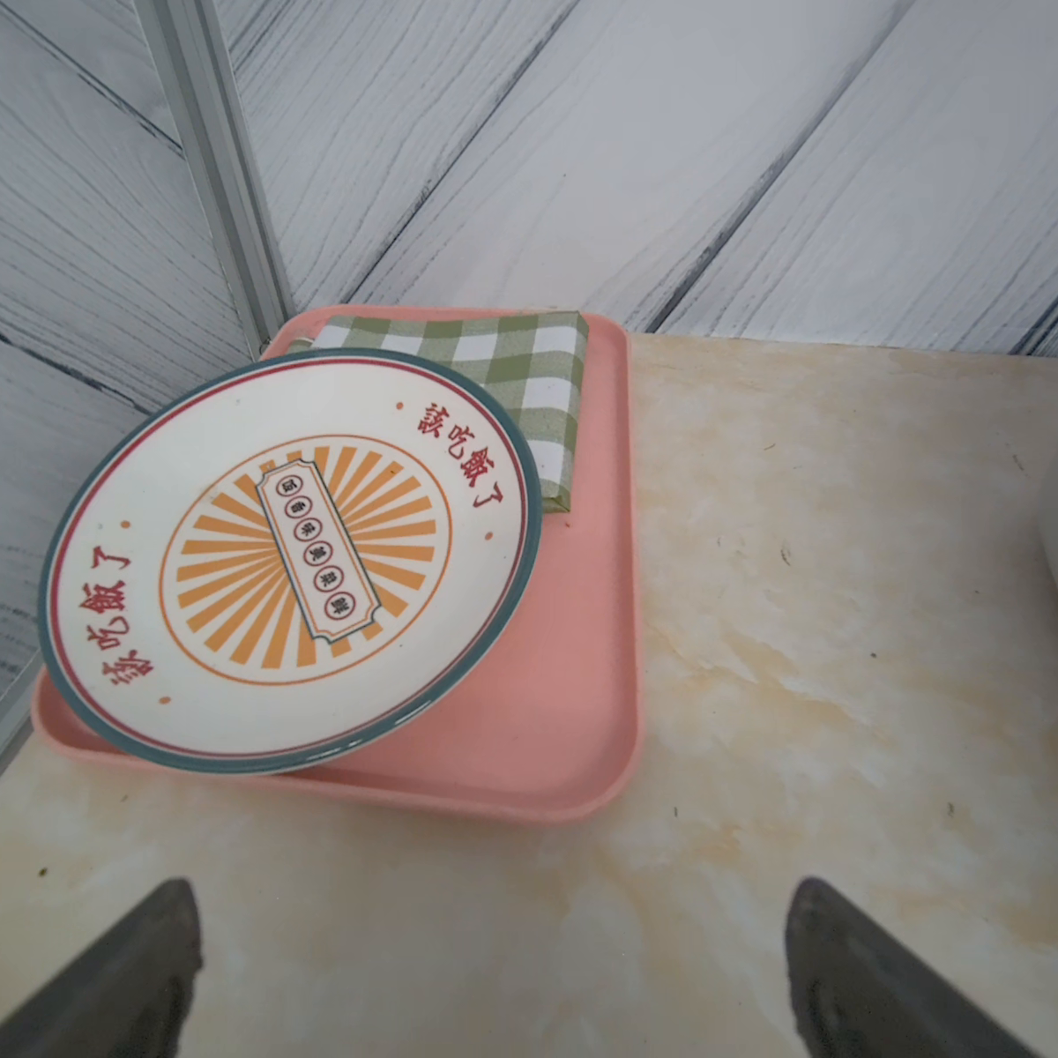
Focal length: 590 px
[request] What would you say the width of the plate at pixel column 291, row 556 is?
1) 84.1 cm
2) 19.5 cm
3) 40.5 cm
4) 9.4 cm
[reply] 2)
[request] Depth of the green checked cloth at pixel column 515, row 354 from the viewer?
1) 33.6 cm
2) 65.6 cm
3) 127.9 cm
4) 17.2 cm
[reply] 1)
